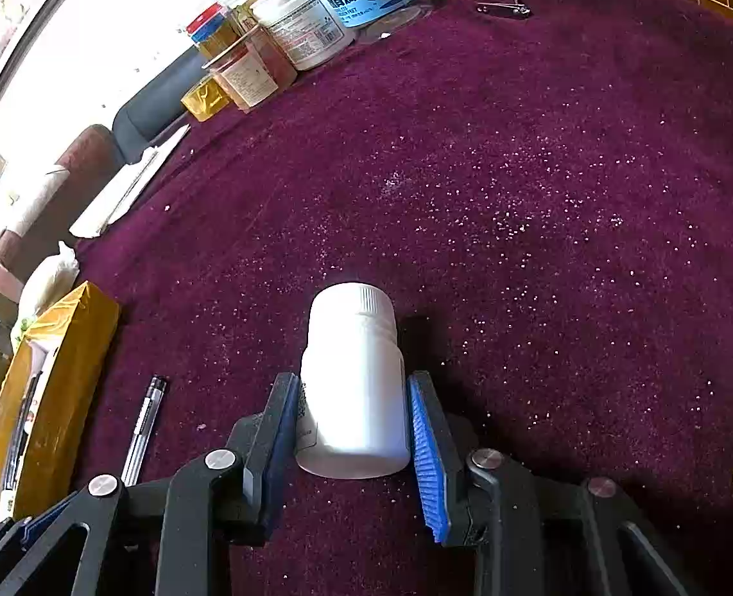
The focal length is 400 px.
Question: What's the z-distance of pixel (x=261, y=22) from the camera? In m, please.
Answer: The camera sees pixel (x=261, y=22) at a depth of 0.356 m.

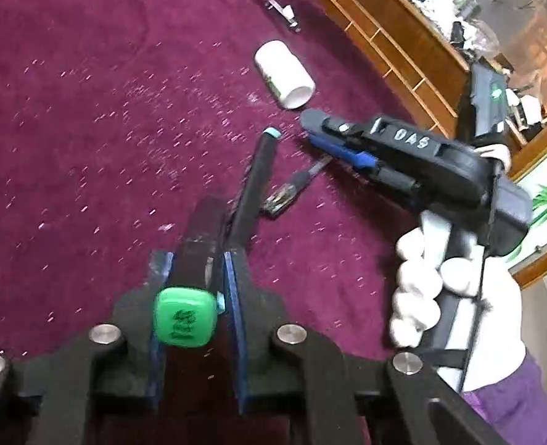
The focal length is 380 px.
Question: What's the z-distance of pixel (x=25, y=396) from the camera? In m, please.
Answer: The camera sees pixel (x=25, y=396) at a depth of 0.060 m.

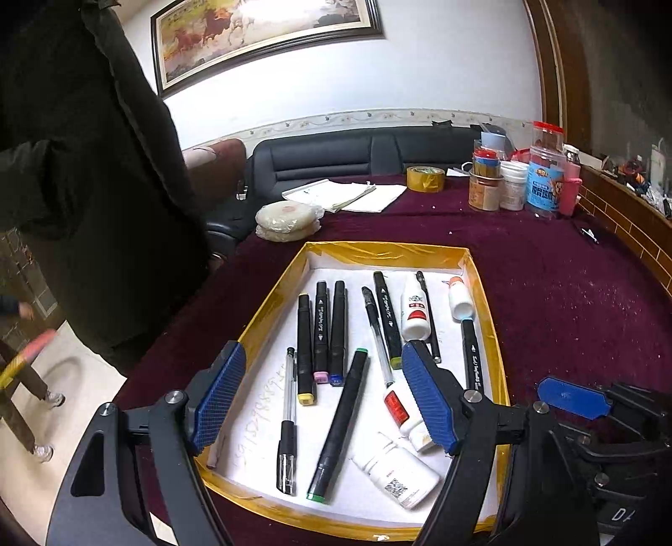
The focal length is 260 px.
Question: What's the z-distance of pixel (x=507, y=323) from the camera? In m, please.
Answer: The camera sees pixel (x=507, y=323) at a depth of 0.246 m.

